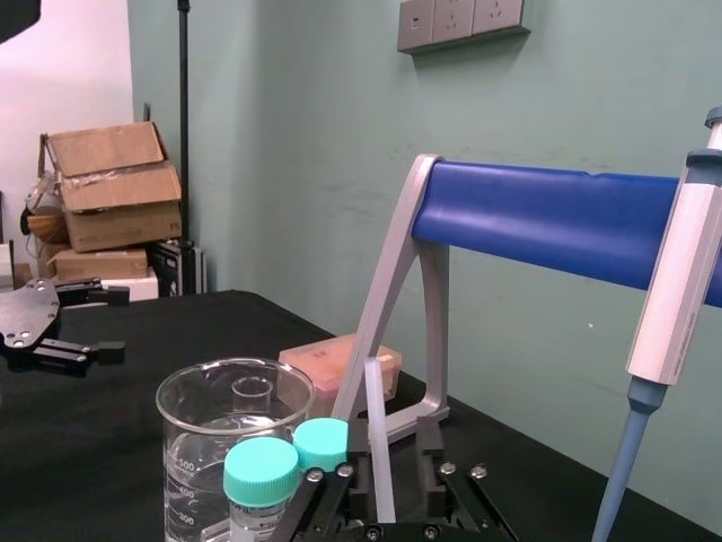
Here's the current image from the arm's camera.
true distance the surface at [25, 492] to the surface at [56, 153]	1.6 m
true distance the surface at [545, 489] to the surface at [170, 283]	1.7 m
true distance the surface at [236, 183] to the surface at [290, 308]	0.5 m
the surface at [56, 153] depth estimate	1.6 m
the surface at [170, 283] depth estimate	1.7 m
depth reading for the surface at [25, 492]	0.3 m
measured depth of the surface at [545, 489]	0.4 m
